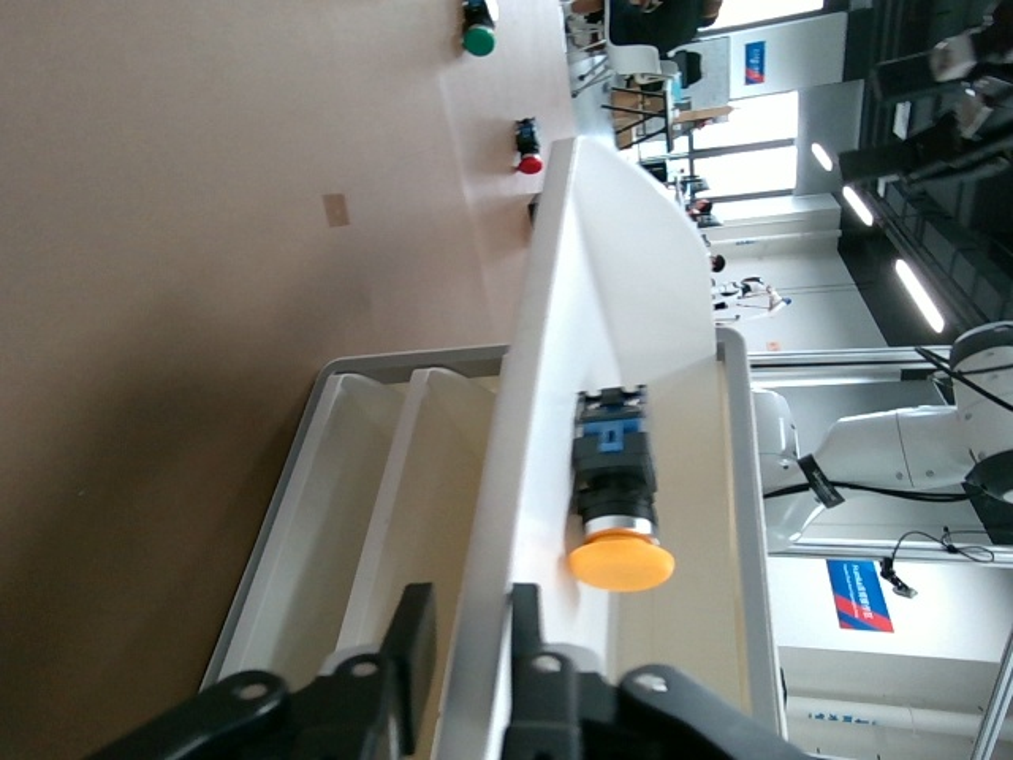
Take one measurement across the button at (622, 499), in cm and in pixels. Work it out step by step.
Real size ≈ 8.8 cm
Edges: (622, 387), (622, 591)
Size in the image = 591 − 387 = 204 px
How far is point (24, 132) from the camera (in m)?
0.252
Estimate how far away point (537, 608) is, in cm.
14.5
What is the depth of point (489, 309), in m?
0.799
